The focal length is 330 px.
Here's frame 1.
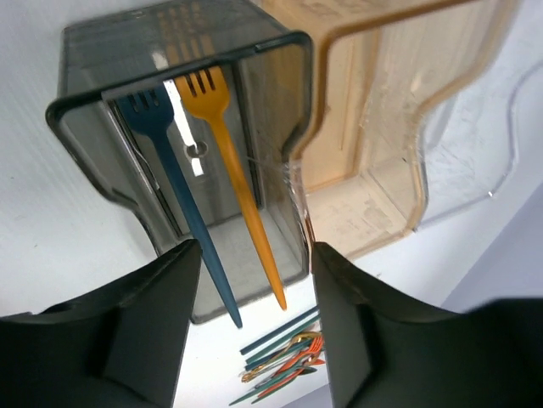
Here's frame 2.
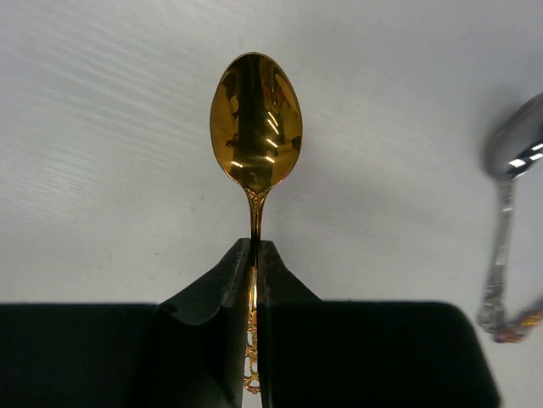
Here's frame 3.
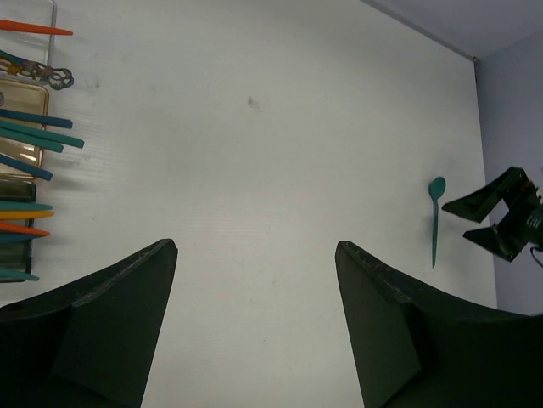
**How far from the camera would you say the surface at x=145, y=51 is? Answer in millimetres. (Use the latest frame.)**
about 388 mm

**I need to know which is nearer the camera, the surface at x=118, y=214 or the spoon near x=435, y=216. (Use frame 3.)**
the surface at x=118, y=214

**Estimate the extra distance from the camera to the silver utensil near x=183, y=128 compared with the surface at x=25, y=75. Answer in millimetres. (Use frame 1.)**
about 43 mm

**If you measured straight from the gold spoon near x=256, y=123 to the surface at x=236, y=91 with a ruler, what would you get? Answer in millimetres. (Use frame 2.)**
about 13 mm

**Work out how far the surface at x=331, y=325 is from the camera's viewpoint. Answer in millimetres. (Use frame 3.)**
about 479 mm

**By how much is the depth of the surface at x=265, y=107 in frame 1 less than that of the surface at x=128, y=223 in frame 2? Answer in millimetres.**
26 mm

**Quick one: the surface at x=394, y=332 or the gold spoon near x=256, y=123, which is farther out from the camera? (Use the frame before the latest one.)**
the gold spoon near x=256, y=123

